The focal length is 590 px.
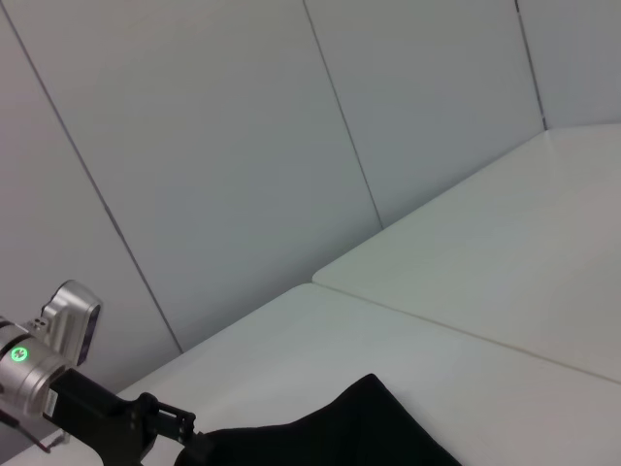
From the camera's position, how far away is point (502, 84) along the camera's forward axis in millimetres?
1060

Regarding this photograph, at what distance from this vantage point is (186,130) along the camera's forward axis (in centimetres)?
84.8

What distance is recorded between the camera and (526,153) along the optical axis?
1050 millimetres

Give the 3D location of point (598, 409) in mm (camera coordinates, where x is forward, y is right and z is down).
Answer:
(455, 216, 133)

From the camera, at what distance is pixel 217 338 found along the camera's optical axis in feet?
2.75

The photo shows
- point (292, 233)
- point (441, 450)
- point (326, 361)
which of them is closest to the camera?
point (441, 450)

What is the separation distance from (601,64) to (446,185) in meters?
0.31

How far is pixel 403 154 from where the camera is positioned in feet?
3.31

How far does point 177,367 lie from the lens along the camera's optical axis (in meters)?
0.80

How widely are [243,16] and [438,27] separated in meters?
0.34

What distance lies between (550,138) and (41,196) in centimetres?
84.4

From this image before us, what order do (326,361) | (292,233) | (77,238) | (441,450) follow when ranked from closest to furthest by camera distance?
(441,450), (326,361), (77,238), (292,233)

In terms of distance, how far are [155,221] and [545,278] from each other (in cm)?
52.7

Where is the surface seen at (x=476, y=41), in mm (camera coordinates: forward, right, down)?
(1023, 277, -335)

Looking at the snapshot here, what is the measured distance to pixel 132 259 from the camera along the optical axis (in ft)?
2.77

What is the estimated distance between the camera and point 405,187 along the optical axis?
1024 millimetres

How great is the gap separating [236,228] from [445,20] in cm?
49.5

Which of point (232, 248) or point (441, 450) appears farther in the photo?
point (232, 248)

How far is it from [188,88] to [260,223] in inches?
8.93

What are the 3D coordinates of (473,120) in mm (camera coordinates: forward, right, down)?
(1054, 280, -204)

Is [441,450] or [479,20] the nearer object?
[441,450]

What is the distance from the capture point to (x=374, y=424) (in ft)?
1.73

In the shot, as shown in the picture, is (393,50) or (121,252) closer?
(121,252)
